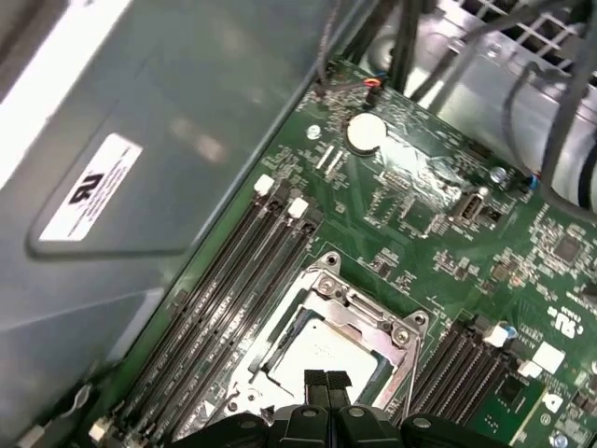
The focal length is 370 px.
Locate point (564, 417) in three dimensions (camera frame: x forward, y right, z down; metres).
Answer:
(0.189, 0.138, 0.098)

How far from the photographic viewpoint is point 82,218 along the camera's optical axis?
0.094m

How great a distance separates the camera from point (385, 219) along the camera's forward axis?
0.197 meters

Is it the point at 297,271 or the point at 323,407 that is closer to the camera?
the point at 323,407

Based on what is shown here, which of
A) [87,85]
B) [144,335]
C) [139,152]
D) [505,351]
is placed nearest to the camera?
[87,85]

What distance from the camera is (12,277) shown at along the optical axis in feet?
0.275

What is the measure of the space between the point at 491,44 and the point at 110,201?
0.220 metres

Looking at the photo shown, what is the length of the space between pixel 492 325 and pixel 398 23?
0.574ft

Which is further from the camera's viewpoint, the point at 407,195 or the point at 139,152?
the point at 407,195

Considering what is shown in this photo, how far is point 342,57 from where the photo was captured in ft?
0.664

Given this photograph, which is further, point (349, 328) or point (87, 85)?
point (349, 328)

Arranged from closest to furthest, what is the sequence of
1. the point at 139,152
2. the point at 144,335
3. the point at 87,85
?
the point at 87,85
the point at 139,152
the point at 144,335

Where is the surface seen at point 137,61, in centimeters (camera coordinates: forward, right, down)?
(7.8, -3.4, -3.6)

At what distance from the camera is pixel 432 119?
0.199m

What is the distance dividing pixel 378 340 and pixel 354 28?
17.6cm

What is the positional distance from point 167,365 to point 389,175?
0.514 feet

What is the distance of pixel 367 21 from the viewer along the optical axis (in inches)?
8.54

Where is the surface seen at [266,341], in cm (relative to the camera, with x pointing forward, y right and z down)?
(19.5, -1.7, 5.9)

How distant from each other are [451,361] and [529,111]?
0.488 ft

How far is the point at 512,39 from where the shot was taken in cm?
20.4

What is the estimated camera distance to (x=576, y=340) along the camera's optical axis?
7.51 inches

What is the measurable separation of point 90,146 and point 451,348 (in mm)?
183

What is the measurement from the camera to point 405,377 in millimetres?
191
